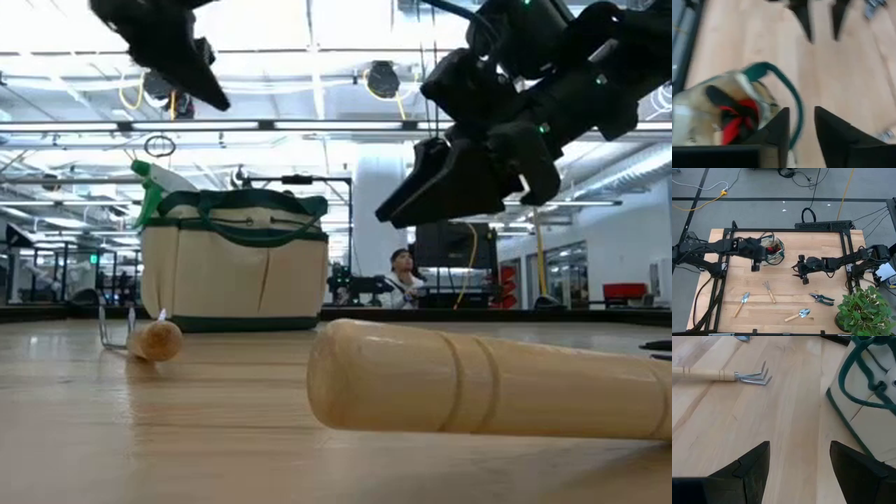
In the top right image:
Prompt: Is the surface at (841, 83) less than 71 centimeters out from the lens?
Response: Yes

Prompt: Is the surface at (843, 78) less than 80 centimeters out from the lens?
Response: Yes

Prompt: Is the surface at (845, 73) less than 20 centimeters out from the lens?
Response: No

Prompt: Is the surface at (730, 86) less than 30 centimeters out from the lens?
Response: Yes

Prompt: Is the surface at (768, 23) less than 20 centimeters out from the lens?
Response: No

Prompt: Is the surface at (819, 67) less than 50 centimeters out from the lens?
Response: Yes

